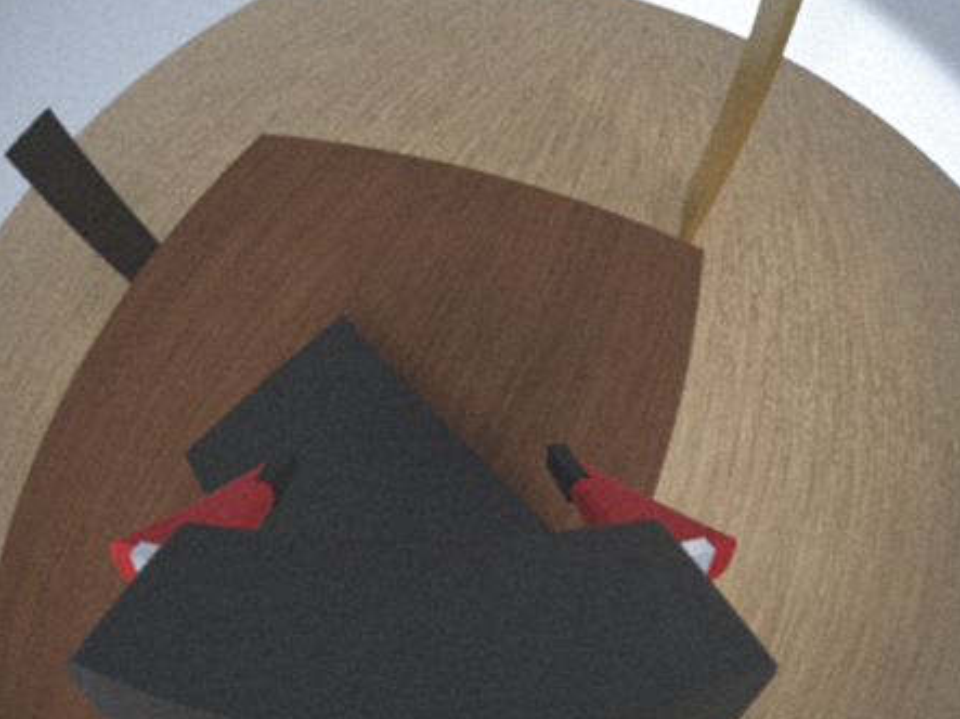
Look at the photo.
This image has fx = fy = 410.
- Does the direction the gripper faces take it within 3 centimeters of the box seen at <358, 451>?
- no
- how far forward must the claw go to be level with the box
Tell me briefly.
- Roughly 9.0 centimeters ahead of the tips.
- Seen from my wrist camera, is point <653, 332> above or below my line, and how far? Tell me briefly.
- About 2.4 centimeters up.
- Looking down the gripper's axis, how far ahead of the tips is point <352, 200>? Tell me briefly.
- 26.7 centimeters from the fingertips.
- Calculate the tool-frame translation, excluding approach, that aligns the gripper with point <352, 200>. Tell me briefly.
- I'd say 6.9 centimeters left and 13.4 centimeters up.
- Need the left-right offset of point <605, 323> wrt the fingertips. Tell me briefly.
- Something like 13.7 centimeters right.
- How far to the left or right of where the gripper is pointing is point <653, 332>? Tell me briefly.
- 17.5 centimeters right or so.
